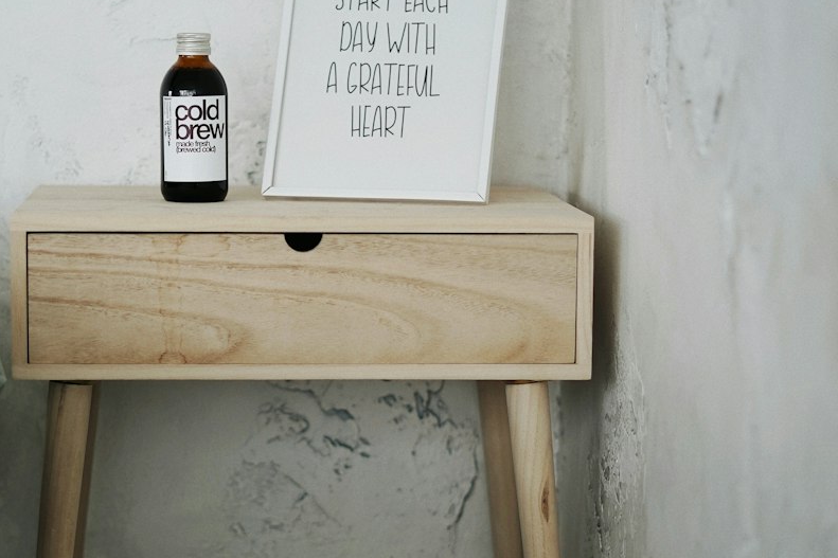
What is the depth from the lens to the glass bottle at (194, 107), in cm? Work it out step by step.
Edge pixels: (193, 32), (195, 203)
Physical size parallel to the image plane ≈ 17.4 cm
Apparent size = √((195 − 193)² + (203 − 32)²) = 171 px
Focal length ≈ 1310 px
Distance from the camera = focal length × physical size ÷ apparent size = 1310 × 17.4 ÷ 171 = 133.3 cm
